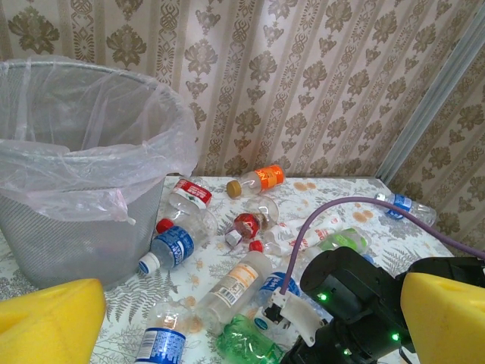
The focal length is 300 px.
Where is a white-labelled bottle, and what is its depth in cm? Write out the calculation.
Location: (233, 292)
Edge pixels: (204, 323), (265, 256)
Size in pixels = sqrt((265 - 204)^2 + (323 - 256)^2) = 91 px
True size ≈ 15.5 cm
Distance = focal length * true size / size in pixels = 300 * 15.5 / 91 = 51.1 cm
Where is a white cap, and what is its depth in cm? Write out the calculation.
Location: (148, 263)
Edge pixels: (140, 270), (156, 257)
Size in pixels = sqrt((156 - 140)^2 + (270 - 257)^2) = 21 px
True size ≈ 3.4 cm
Distance = focal length * true size / size in pixels = 300 * 3.4 / 21 = 48.6 cm
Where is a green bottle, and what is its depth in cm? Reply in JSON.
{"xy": [241, 344], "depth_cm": 41.7}
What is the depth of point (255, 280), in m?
0.501
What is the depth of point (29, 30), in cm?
48.1
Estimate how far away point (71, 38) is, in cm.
50.6
